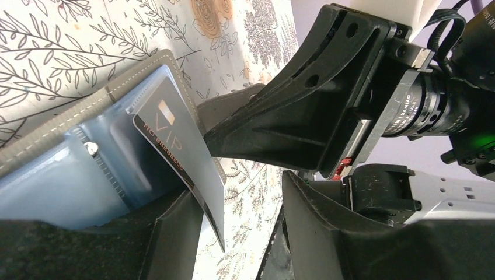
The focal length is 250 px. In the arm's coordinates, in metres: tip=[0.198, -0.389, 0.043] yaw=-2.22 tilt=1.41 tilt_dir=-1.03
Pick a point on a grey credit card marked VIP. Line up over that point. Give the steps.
Grey credit card marked VIP: at (164, 122)
Where the gripper would land: (193, 177)
Offset right in the image ≈ -0.056 m
Offset up in the image ≈ 0.015 m
Image right, in the arm's axes = (cos(yaw), sin(yaw)) = (cos(-2.22), sin(-2.22)) = (-0.605, -0.797)
Image up, in the arm's axes = (-sin(yaw), cos(yaw)) = (0.797, -0.605)
Move = offset right * image right + offset up * image up = -0.056 * (-0.605, -0.797) + 0.015 * (0.797, -0.605) = (0.046, 0.036) m
Goal = tip + move = (0.198, -0.389) + (0.046, 0.036) = (0.244, -0.353) m
Length of the move = sqrt(0.046^2 + 0.036^2) = 0.058 m
Lined up before moving (within 0.02 m)? 0.058 >= 0.02, so no
